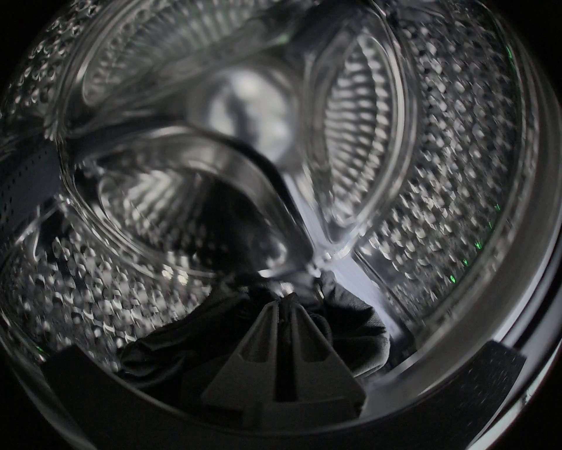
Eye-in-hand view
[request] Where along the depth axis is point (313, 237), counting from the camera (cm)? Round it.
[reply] 22 centimetres
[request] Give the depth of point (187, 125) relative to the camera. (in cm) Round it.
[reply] 11 centimetres
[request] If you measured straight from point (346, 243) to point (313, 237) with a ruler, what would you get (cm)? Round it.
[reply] 8 centimetres
